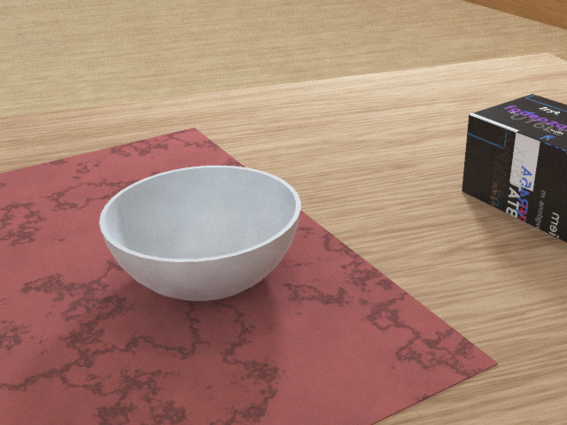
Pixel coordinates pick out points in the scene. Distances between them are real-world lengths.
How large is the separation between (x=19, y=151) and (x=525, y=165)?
0.47m

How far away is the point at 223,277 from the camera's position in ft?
1.36

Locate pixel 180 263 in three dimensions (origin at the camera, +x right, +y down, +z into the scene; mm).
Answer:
(-59, 29, 404)

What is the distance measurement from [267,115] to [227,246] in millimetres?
275

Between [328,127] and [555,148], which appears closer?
[555,148]

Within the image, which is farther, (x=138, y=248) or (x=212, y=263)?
(x=138, y=248)

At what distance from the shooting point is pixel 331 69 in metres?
2.93

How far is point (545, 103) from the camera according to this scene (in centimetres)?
56.2

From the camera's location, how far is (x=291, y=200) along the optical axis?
0.48 meters

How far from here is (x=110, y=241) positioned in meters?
0.43

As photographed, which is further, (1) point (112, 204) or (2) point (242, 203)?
(2) point (242, 203)

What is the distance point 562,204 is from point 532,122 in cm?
6.9

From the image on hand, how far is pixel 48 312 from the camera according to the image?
17.89 inches

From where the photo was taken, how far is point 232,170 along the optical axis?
513 millimetres

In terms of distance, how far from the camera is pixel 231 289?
0.43m

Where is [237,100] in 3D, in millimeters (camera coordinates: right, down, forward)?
(-51, -126, 795)

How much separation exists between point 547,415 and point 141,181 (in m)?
0.30
